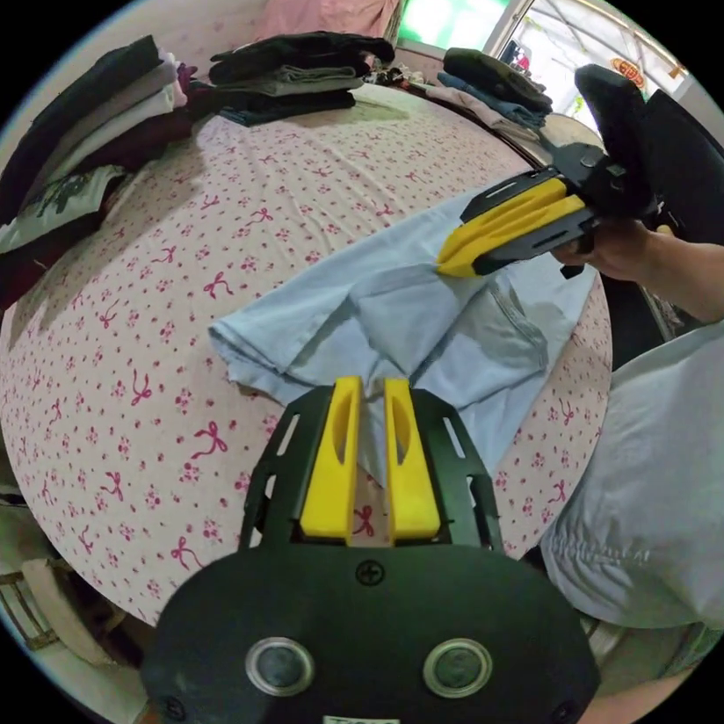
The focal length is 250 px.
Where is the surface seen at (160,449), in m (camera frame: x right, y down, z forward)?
(-0.155, 0.063, 0.144)

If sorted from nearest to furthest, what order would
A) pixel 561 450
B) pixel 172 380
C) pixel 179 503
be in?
pixel 179 503 < pixel 172 380 < pixel 561 450

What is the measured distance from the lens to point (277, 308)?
0.191 m

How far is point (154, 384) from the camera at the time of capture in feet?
0.520

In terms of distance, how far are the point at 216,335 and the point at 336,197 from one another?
0.665ft

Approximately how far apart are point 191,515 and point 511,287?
0.355 metres

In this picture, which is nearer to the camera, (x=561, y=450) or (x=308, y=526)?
(x=308, y=526)

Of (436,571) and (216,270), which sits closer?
(436,571)

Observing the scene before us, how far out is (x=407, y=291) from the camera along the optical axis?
0.190m

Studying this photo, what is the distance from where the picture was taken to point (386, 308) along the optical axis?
0.613 feet

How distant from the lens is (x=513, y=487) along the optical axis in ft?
0.582

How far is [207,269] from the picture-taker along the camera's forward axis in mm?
198

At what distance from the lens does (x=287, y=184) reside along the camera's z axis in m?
0.250

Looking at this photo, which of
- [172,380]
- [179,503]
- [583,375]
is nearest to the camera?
[179,503]

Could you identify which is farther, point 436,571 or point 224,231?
point 224,231

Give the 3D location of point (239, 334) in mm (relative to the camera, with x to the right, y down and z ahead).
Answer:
(-91, -22, 171)

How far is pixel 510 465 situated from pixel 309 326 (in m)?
0.208

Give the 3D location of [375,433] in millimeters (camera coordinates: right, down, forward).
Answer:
(10, 51, 174)

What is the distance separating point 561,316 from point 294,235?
1.060 feet

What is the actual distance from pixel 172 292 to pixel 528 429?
35.7 centimetres

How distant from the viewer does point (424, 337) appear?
186 mm

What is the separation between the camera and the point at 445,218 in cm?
26.2

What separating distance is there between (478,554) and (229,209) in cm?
33.2
